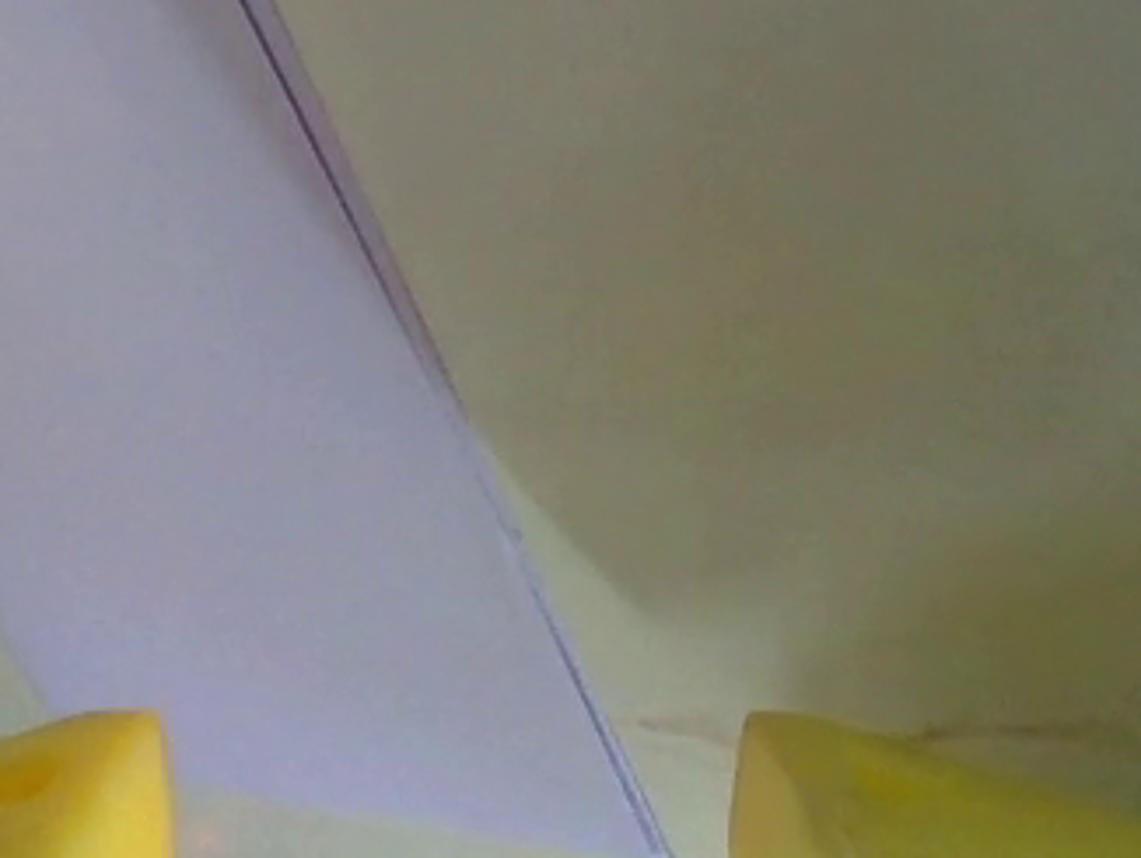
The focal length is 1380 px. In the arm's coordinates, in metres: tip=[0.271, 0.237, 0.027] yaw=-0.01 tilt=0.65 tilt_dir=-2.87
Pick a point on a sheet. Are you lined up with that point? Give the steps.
Sheet: pixel (131, 358)
Spot straight below the gripper: (570, 640)
Error right in the picture ≈ -0.046 m
Error up in the picture ≈ 0.006 m
Picture right, in the arm's axes = (cos(yaw), sin(yaw)) = (cos(-0.01), sin(-0.01)) = (1.000, -0.010)
Picture up, in the arm's axes = (-sin(yaw), cos(yaw)) = (0.010, 1.000)
Move = error right × picture right + error up × picture up = -0.046 × (1.000, -0.010) + 0.006 × (0.010, 1.000) = (-0.046, 0.006) m
Target = tip + move = (0.271, 0.237) + (-0.046, 0.006) = (0.225, 0.243) m
Distance to move = √((-0.046)² + 0.006²) = 0.046 m
Lined up (within 0.02 m)? 0.046 ≥ 0.02, so no
